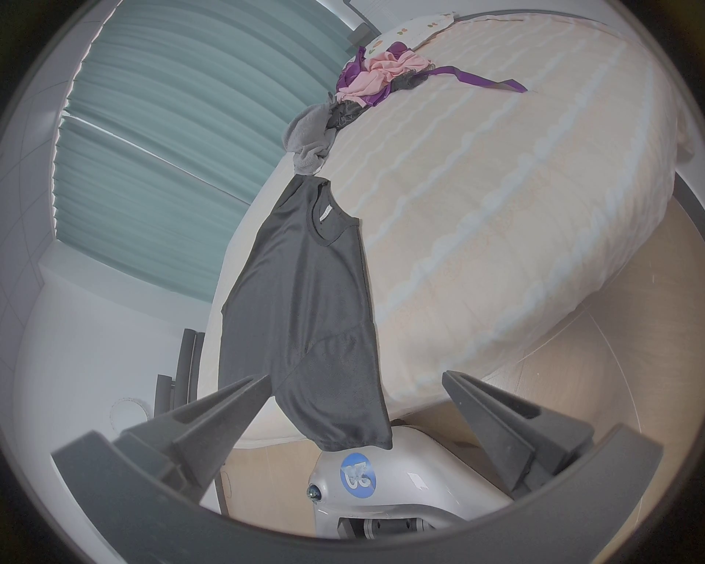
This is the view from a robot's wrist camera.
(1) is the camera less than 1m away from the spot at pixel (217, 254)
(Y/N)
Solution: N
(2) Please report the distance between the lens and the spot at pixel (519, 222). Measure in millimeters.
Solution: 110mm
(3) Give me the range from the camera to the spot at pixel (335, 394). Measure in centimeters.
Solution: 18.2cm
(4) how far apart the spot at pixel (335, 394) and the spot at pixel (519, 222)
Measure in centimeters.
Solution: 22.8cm
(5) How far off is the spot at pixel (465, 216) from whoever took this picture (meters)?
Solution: 0.142m
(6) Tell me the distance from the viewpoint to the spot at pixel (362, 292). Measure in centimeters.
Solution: 18.9cm
